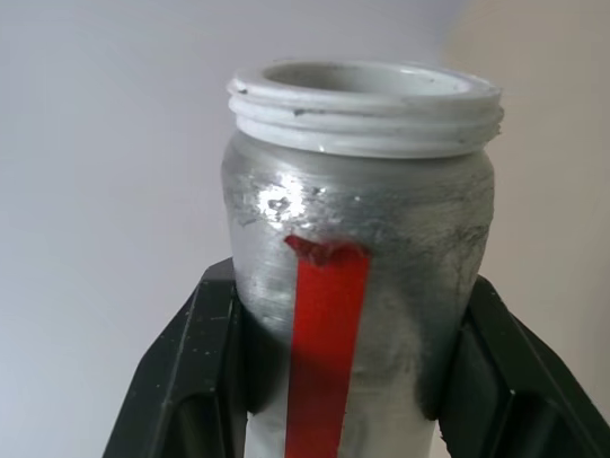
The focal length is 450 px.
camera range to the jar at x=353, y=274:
2.3 inches
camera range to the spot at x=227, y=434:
2.4 inches
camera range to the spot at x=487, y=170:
2.6 inches
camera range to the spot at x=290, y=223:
2.4 inches
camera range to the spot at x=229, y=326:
2.7 inches
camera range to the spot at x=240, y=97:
2.5 inches
